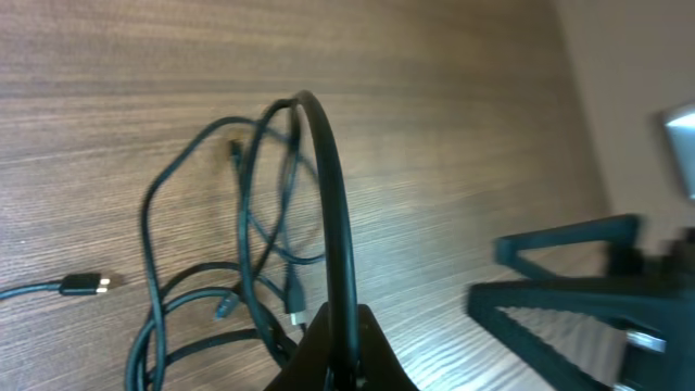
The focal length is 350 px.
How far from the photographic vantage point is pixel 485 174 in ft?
1.704

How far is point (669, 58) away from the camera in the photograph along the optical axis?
615mm

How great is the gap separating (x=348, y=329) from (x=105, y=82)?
31.3 cm

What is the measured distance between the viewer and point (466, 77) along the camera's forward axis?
1.755 ft

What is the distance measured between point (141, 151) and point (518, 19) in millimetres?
672

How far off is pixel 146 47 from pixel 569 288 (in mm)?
351

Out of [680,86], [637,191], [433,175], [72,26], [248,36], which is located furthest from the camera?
[637,191]

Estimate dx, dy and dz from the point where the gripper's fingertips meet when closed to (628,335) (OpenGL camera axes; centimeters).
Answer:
(10.0, -1.5, -2.8)

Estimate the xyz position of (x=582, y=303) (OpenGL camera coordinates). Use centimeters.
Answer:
(8.8, -4.0, -13.0)

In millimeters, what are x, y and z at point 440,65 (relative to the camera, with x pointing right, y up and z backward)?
(133, 189, -506)

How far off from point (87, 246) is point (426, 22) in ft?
1.602

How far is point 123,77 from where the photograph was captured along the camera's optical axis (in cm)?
28.9

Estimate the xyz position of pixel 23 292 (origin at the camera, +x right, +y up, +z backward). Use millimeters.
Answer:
(-219, -65, -235)

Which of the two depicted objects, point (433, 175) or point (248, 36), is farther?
point (433, 175)

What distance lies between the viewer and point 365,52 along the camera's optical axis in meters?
0.434

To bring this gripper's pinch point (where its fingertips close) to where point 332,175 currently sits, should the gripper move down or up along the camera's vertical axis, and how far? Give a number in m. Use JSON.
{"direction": "up", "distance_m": 0.039}

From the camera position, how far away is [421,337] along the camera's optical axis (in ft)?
1.335

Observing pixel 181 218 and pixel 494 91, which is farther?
pixel 494 91

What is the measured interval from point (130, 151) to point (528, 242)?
11.91 inches

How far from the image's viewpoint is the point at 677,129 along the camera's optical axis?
0.140 metres

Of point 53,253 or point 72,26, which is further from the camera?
point 72,26

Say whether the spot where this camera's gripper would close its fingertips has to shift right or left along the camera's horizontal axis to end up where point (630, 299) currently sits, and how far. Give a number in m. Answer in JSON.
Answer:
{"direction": "right", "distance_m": 0.098}

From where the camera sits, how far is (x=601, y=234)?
0.199 m

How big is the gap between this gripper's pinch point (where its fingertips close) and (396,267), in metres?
0.318

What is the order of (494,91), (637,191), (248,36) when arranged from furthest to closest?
(637,191) > (494,91) > (248,36)

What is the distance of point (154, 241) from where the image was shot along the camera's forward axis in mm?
281

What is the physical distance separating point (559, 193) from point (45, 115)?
2.316 feet
